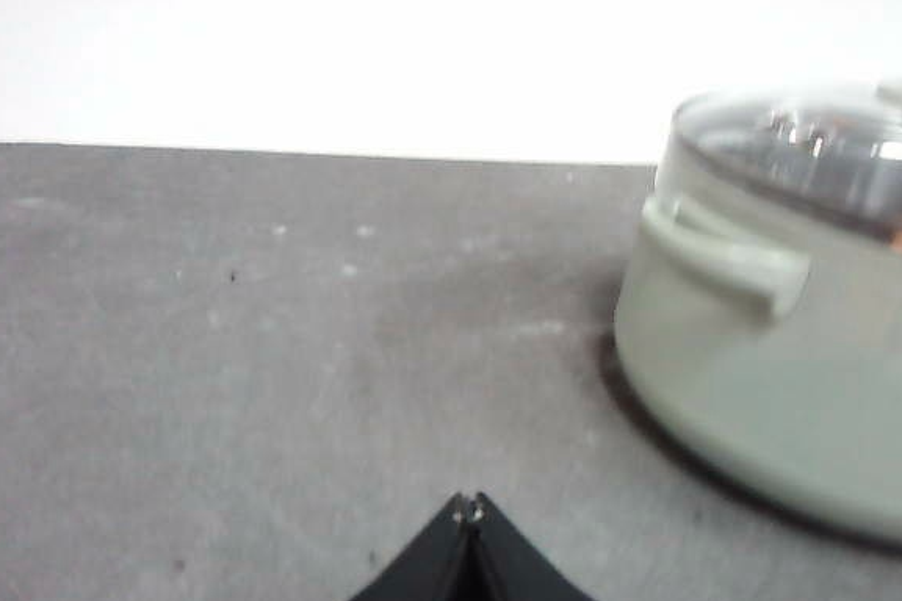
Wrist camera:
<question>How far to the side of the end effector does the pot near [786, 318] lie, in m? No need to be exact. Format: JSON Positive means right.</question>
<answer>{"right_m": 0.12}</answer>
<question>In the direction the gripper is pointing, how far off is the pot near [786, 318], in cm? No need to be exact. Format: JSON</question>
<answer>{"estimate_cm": 14}</answer>
